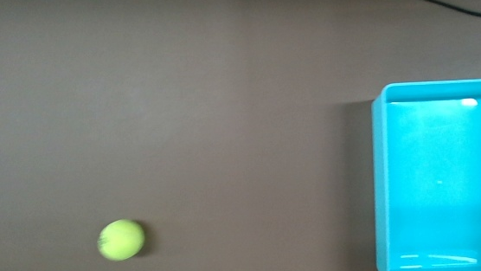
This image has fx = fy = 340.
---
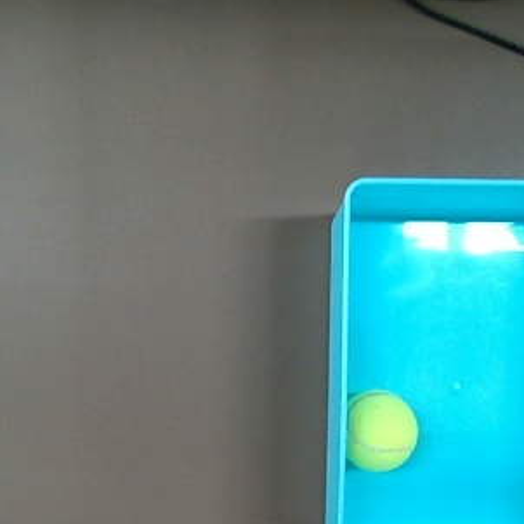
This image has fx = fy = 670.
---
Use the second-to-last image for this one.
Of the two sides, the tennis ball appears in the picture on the left.
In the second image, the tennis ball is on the right.
